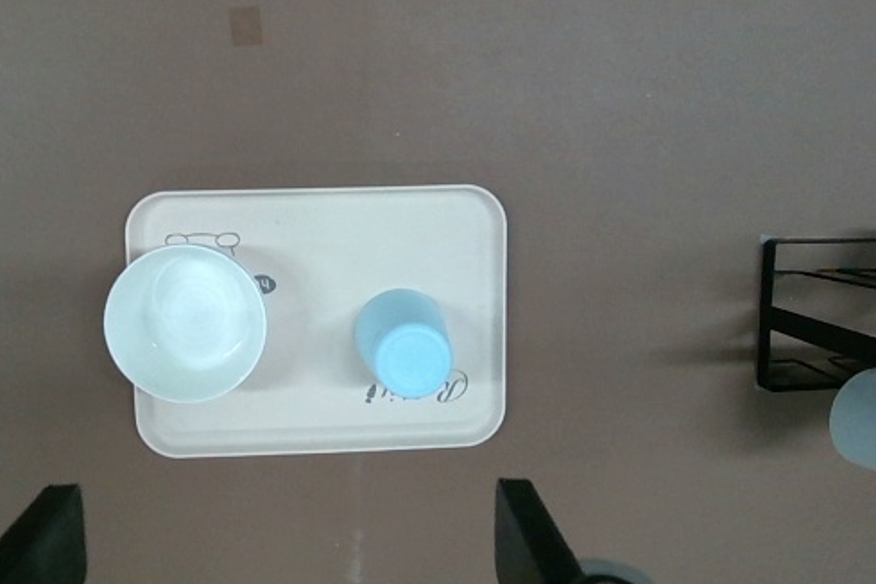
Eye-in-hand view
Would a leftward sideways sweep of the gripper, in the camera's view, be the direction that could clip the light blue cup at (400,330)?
no

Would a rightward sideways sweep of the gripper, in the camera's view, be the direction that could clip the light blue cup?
yes

